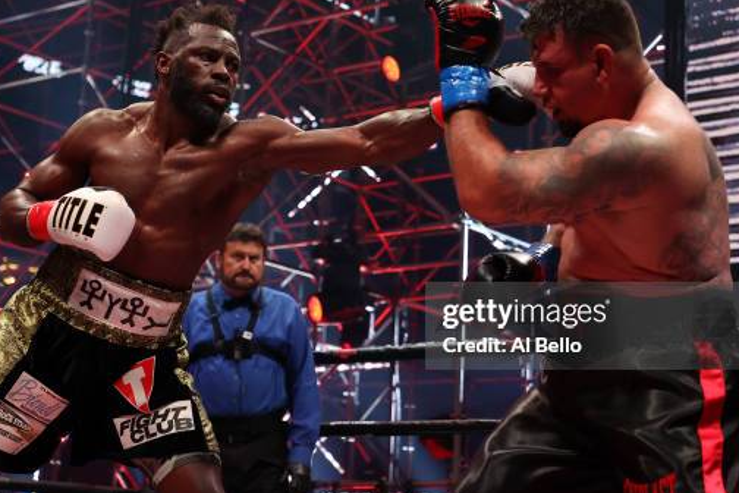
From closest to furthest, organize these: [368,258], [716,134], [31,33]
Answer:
[716,134] → [368,258] → [31,33]

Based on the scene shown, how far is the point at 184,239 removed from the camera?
8.53 feet

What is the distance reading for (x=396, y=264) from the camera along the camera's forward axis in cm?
1026

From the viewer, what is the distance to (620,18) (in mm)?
1795

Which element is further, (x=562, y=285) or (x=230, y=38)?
(x=230, y=38)

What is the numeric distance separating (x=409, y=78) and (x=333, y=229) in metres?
2.09

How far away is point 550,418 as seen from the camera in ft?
6.13

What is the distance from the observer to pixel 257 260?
3.72 m

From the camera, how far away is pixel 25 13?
11096 millimetres

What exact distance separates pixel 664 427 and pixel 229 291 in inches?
90.0

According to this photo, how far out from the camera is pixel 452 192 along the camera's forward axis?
11077 mm

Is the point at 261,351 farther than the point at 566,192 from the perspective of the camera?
Yes

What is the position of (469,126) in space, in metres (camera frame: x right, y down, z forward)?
(0.17, -0.20, 1.76)

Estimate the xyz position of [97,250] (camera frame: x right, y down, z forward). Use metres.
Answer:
(-0.60, 0.01, 2.31)

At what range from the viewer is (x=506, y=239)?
9.16m

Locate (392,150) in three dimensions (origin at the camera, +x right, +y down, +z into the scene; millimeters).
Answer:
(54, -229, 2506)

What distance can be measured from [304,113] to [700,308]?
8674 mm

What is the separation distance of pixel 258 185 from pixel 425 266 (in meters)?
6.77

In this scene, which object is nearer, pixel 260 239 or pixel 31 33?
pixel 260 239

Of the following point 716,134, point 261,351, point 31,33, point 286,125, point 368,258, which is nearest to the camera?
point 286,125

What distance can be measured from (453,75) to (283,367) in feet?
6.48

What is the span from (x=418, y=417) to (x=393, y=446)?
3.20 m

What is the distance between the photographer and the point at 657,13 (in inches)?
379
